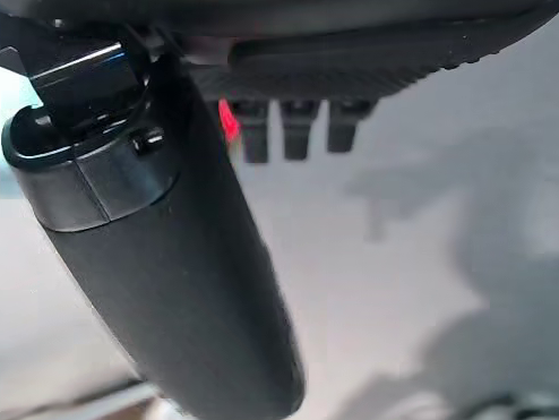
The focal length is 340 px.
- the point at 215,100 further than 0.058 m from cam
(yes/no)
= Yes
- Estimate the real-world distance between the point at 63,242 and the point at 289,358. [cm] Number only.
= 6.5
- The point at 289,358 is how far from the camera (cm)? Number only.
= 9.6
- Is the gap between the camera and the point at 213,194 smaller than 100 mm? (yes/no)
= Yes
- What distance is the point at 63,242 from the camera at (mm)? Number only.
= 61
